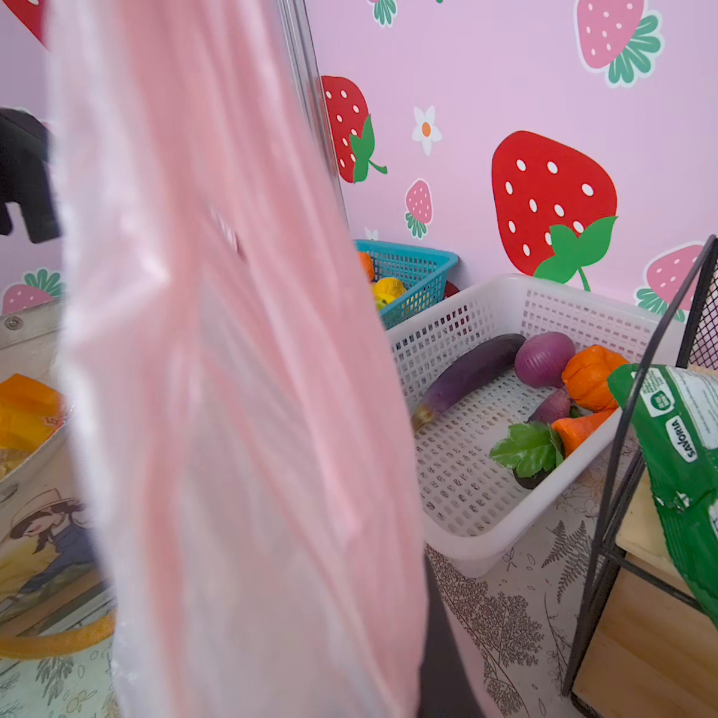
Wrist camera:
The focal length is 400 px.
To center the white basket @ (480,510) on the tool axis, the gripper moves 7.4 cm to the right and 21.8 cm down.
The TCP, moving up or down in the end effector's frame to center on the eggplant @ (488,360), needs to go 15.9 cm down.
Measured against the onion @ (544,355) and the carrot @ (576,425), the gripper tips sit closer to the carrot.
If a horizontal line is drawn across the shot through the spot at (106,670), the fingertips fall above it.
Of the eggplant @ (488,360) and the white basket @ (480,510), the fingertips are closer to the white basket.
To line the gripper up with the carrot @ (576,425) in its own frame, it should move 16.1 cm to the right and 14.0 cm down.
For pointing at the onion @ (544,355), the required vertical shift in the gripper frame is down.
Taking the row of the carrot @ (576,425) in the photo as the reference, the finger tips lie below it.
